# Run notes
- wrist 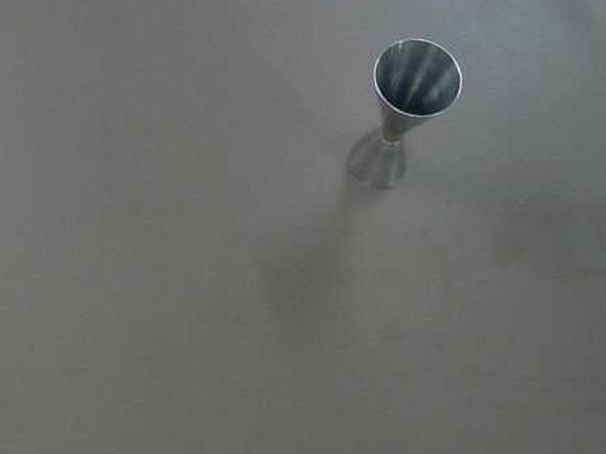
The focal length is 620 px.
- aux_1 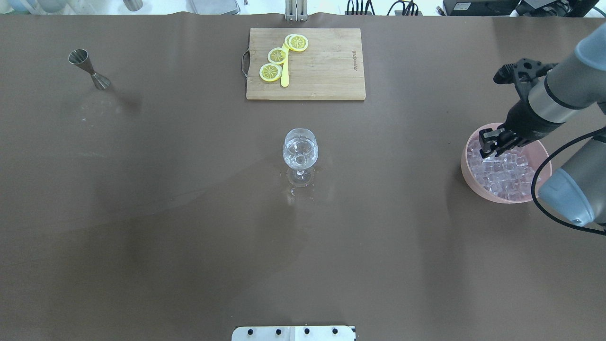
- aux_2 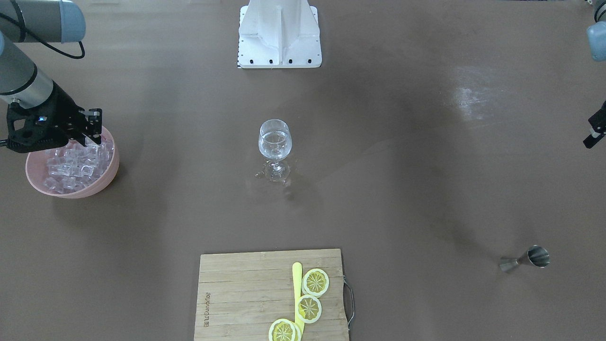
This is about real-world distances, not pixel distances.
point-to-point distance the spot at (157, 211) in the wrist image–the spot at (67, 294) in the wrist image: 7.9 centimetres.
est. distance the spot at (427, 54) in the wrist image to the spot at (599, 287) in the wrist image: 20.6 centimetres.
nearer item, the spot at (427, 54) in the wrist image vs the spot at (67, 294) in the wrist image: The spot at (427, 54) in the wrist image.
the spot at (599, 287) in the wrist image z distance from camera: 42.7 centimetres.
